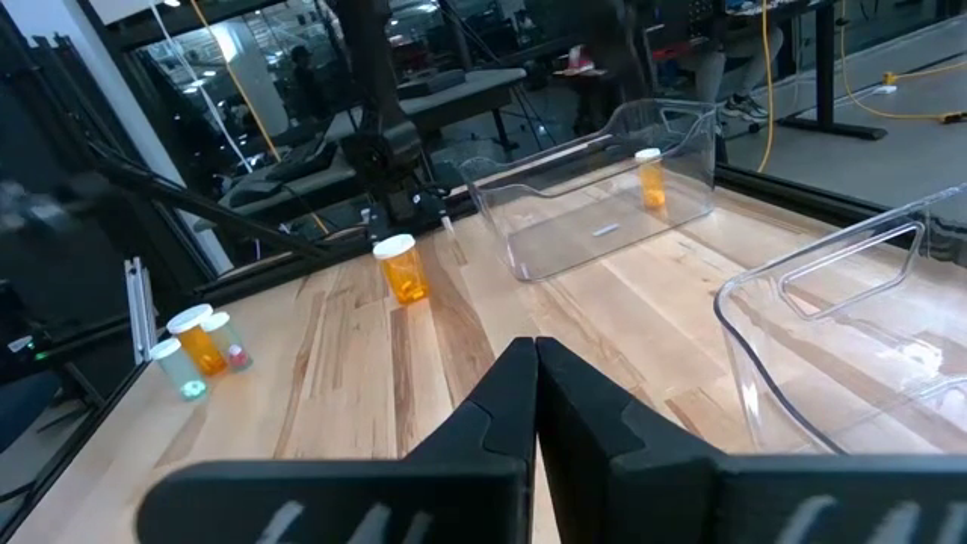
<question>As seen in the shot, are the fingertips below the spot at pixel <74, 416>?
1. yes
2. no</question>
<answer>2</answer>
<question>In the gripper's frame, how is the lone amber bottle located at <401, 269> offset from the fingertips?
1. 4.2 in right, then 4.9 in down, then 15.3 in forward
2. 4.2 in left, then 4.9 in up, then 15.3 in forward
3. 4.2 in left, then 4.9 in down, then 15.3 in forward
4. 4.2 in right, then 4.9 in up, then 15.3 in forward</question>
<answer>3</answer>
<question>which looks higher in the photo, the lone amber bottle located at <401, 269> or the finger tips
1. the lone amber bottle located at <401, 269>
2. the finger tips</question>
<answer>1</answer>
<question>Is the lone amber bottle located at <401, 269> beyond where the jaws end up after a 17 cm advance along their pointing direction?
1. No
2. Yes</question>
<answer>2</answer>
